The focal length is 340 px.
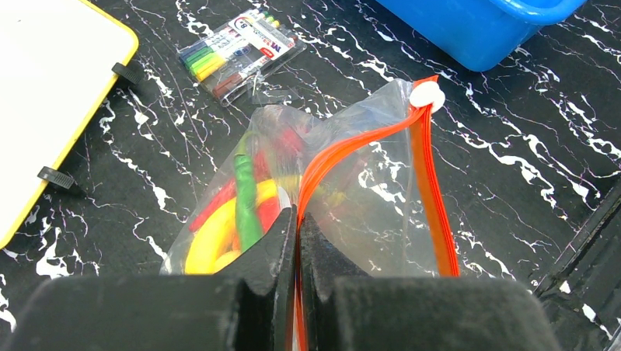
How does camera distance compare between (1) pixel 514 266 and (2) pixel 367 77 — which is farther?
(2) pixel 367 77

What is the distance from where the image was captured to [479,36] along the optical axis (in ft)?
1.327

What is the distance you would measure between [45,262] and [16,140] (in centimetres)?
12.9

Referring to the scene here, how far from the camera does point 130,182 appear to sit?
14.67 inches

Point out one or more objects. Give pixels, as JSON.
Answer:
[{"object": "banana", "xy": [208, 244]}, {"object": "bag", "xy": [368, 198]}, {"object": "zipper", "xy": [428, 182]}]

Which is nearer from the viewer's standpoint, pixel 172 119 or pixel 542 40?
pixel 172 119

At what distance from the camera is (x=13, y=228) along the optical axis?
0.316m

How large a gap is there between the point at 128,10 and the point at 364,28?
0.341m

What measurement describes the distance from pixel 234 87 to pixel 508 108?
1.164ft

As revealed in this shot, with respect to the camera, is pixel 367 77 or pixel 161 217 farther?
pixel 367 77

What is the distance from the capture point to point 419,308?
32 mm

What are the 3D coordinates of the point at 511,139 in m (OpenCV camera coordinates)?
(0.251, -0.045, 0.423)

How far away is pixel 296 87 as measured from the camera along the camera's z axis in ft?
1.432

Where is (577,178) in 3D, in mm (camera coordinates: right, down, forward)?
(320, 4, 405)

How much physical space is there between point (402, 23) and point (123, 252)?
0.471 m

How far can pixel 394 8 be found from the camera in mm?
484

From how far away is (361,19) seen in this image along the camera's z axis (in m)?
0.492

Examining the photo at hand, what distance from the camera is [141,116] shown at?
407mm
